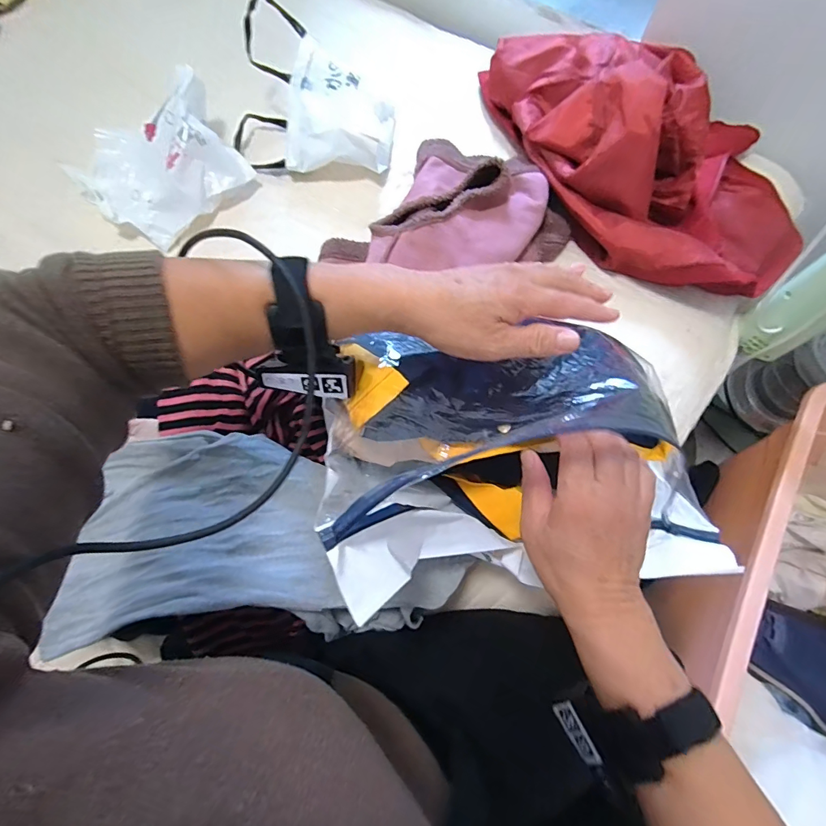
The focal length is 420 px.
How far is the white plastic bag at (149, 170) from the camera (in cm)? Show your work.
Endpoints: (79, 186), (203, 84)
Physical size ≈ 27.2 cm
Size in pixels = sqrt((203 - 79)^2 + (186 - 84)^2) = 161 px
Depth = focal length * physical size / size in pixels = 420 * 27.2 / 161 = 71.0 cm
